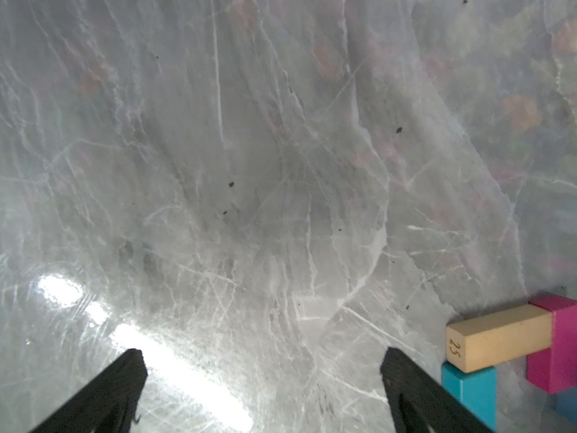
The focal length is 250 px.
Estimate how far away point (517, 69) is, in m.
0.165
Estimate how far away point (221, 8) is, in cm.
12.3
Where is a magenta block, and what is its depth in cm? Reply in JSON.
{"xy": [554, 364], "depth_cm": 17.8}
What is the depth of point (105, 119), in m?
0.116
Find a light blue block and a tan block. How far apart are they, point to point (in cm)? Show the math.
Light blue block: pixel (472, 388), depth ≈ 16.4 cm
Tan block: pixel (489, 339), depth ≈ 16.3 cm
Gap across the image ≈ 3.2 cm
Depth gap = 16.4 - 16.3 = 0.1 cm
Distance = sqrt(gap across the image^2 + depth gap^2) = sqrt(3.2^2 + 0.1^2) = 3.2 cm
